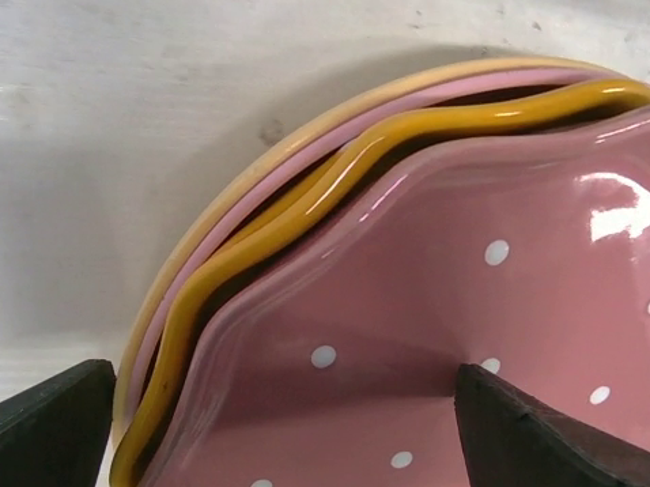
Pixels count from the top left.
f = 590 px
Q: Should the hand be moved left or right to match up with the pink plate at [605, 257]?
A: right
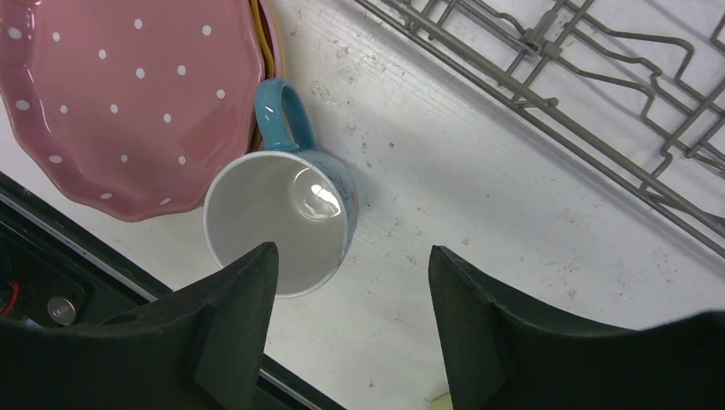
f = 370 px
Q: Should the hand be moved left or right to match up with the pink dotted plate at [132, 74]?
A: left
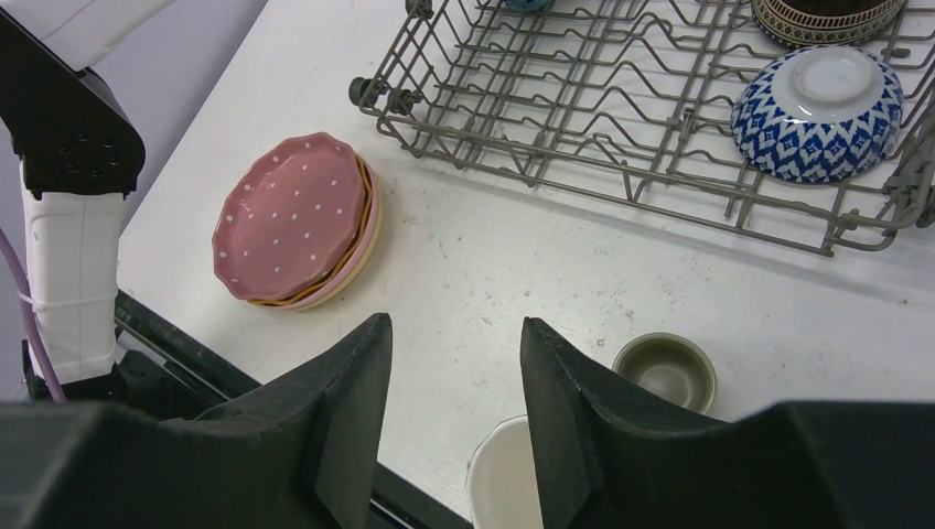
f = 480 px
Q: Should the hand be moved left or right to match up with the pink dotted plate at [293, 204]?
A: left
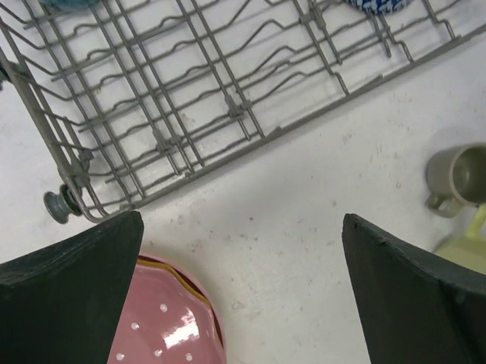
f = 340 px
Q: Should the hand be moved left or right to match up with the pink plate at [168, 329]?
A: left
